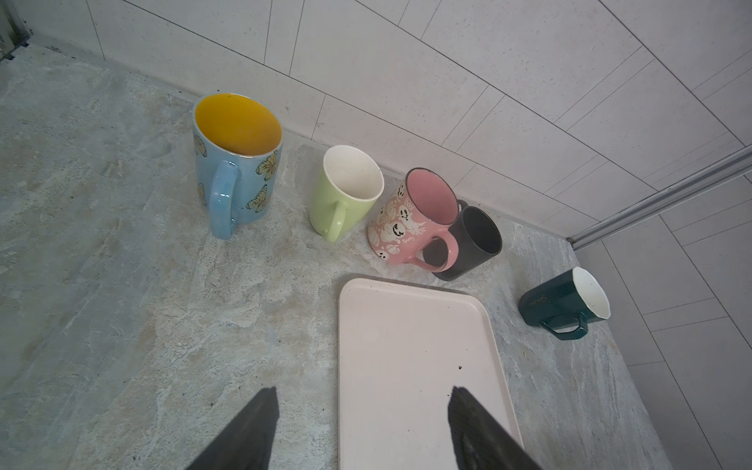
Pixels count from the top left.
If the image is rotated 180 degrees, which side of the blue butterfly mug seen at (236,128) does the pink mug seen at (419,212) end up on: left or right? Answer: left
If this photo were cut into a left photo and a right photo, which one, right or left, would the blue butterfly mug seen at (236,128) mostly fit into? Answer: left
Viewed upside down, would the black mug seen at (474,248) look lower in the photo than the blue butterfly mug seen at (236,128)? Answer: no
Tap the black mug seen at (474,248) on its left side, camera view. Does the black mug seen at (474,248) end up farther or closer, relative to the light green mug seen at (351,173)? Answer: farther
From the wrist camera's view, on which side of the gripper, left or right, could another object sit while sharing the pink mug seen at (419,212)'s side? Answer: right
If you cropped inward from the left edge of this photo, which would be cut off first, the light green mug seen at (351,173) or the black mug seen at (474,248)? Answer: the light green mug
